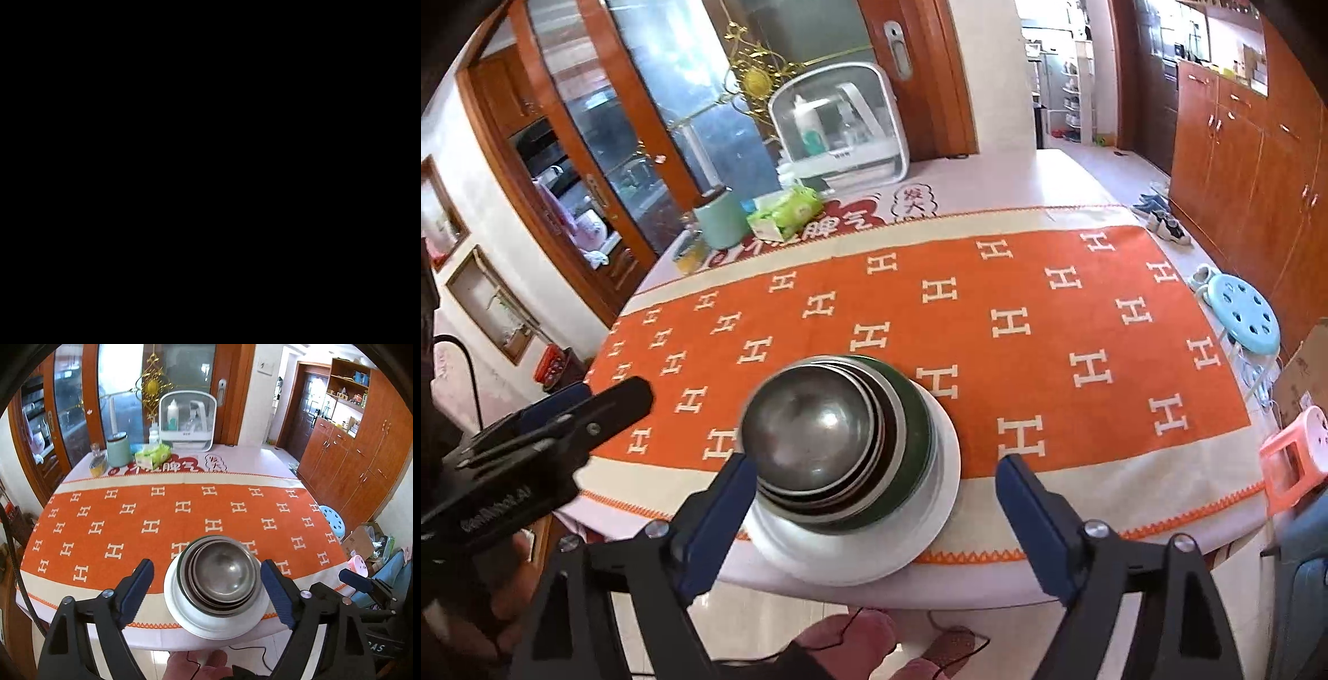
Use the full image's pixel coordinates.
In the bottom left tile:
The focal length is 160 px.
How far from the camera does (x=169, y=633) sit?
249 millimetres

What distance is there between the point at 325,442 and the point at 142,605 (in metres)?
2.381

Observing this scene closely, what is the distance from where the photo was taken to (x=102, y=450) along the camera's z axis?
0.725 meters

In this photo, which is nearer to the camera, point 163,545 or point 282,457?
point 163,545

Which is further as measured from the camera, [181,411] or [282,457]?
[282,457]

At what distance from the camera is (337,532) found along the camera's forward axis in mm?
854

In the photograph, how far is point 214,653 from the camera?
2.348 ft

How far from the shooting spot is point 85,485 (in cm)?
50.8

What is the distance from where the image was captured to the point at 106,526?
15.56 inches

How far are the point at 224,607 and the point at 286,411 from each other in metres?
3.534

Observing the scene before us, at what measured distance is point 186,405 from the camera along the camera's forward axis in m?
0.578

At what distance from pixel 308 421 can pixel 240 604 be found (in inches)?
129.41

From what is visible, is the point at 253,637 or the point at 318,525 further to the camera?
the point at 318,525

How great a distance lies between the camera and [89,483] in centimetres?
52.0

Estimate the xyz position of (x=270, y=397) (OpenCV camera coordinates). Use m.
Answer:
(0.355, -0.669, 0.623)

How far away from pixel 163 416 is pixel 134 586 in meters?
0.714

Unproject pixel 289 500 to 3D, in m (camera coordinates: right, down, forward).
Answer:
(0.324, -0.074, 0.552)
